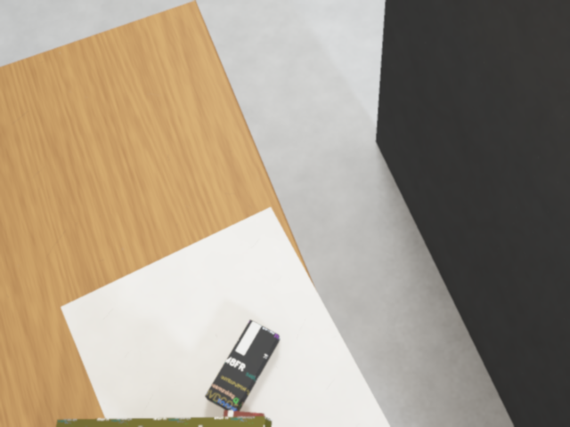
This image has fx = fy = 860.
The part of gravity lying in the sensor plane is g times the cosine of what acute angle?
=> 65 degrees
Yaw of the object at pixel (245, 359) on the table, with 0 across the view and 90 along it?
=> 61 degrees
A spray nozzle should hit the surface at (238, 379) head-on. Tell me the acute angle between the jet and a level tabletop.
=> 90 degrees
